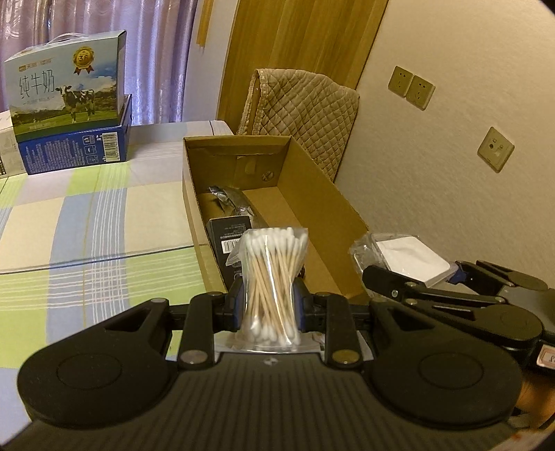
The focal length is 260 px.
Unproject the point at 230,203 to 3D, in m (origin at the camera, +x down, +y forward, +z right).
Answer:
(-0.029, 0.440, -0.069)

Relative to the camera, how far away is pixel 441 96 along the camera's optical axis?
0.564m

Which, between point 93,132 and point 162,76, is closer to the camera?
point 93,132

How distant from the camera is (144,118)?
136.0 cm

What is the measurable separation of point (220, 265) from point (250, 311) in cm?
12.9

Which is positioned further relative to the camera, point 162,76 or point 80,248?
point 162,76

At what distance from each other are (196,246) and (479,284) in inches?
14.26

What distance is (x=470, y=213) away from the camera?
55.2cm

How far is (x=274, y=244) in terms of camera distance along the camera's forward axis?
151 mm

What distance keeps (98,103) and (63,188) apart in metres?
0.194

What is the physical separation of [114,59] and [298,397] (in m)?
0.555

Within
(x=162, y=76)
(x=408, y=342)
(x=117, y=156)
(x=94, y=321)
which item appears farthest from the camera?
(x=162, y=76)

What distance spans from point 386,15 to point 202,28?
28.14 inches

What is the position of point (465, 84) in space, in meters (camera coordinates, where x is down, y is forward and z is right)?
(-0.369, 0.480, 0.529)

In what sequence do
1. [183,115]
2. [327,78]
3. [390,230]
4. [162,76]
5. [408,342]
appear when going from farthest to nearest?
[183,115] > [162,76] > [390,230] > [327,78] > [408,342]

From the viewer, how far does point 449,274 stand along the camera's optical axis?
171mm

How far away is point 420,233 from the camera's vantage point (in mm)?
720

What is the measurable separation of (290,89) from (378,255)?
26.72 inches

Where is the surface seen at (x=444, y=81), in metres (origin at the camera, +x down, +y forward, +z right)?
(-0.395, 0.539, 0.497)

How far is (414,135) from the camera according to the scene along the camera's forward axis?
2.240 feet

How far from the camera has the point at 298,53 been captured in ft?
2.235

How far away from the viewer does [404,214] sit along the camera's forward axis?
771mm

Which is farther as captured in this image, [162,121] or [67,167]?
[162,121]
